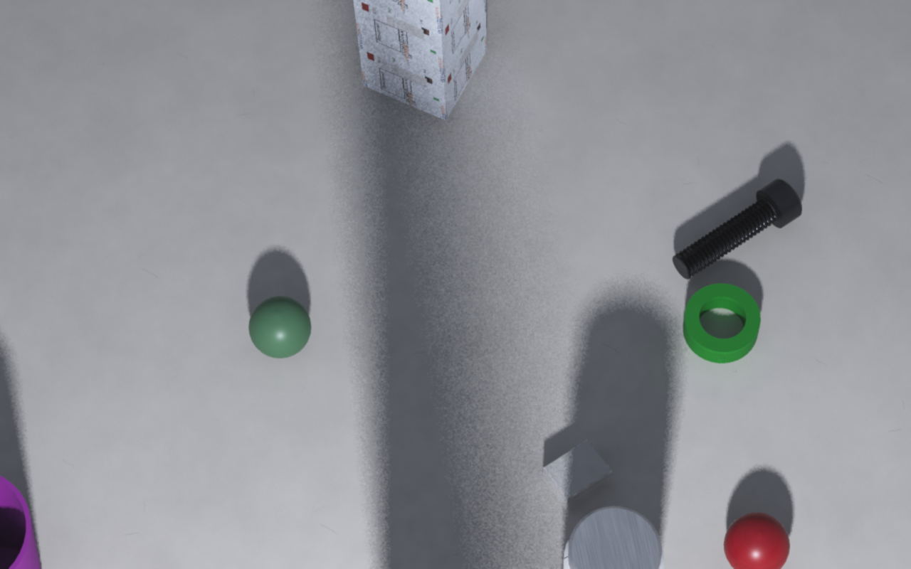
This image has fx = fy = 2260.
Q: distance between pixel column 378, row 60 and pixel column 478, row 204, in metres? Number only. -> 0.12
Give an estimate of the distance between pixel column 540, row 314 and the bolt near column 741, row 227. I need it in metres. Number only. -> 0.15
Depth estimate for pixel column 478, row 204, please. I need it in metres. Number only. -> 1.61
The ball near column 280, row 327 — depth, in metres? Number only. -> 1.52
